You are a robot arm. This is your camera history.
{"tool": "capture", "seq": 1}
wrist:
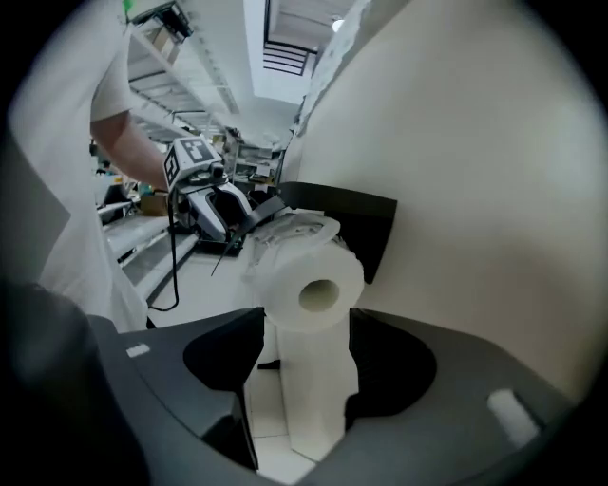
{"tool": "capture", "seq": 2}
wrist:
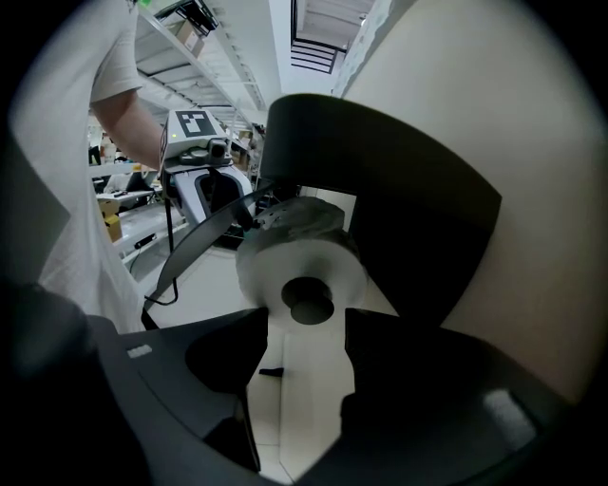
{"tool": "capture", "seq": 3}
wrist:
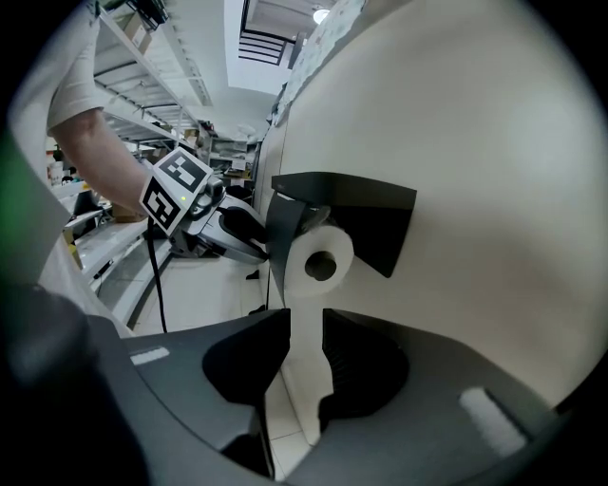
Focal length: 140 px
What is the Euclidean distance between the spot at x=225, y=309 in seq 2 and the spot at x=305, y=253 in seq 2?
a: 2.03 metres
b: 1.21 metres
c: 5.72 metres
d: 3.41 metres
b
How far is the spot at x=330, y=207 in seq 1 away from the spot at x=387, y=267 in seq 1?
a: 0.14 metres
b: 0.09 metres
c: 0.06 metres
b
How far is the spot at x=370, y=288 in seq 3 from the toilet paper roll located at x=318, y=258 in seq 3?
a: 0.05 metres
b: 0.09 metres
b
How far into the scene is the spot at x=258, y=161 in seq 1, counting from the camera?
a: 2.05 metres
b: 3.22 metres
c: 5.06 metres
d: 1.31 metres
b
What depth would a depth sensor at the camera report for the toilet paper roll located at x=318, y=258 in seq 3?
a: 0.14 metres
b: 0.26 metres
a
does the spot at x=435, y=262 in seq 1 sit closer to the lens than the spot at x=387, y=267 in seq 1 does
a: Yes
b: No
a
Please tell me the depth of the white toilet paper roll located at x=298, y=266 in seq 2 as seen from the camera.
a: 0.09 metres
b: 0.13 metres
a
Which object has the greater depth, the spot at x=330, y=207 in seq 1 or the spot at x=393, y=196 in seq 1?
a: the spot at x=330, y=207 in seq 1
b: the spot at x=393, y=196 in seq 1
b
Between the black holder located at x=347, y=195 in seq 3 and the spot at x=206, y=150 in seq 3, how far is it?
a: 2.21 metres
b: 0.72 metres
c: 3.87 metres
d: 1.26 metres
c
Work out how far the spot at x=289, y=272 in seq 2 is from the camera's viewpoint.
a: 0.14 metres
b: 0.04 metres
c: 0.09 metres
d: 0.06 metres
c
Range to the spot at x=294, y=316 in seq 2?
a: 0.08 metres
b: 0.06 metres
a
